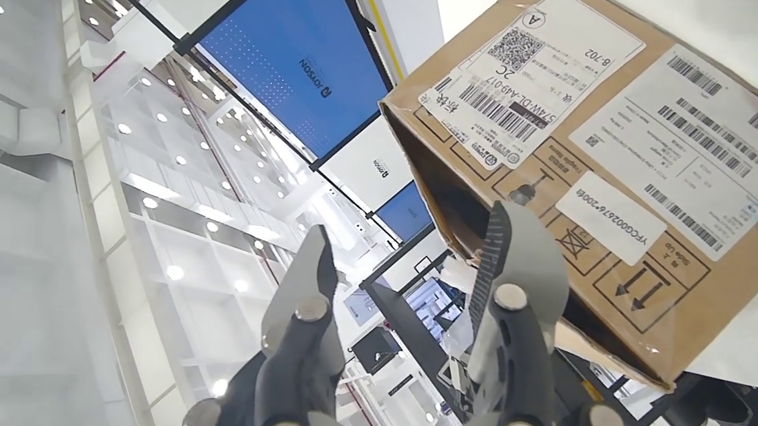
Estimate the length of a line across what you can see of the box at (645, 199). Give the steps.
True span: about 22.8 cm
Opposite edges: (462, 31), (751, 296)
Apparent span = sqrt((751 - 462)^2 + (296 - 31)^2) = 392 px
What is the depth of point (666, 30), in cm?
19.5
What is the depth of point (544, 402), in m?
0.066
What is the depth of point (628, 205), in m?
0.169
